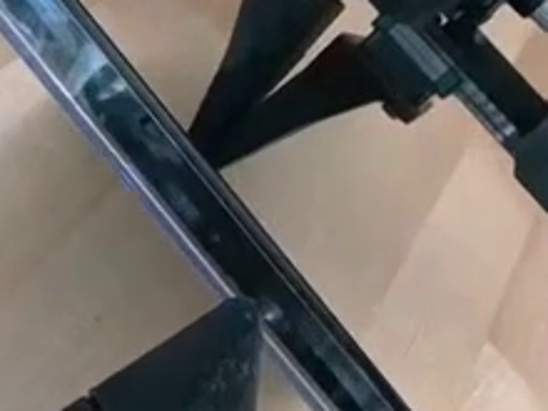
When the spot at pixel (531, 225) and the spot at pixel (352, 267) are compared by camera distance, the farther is the spot at pixel (531, 225).
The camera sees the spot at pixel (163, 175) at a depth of 15 cm.
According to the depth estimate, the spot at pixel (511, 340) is 33 cm from the camera.
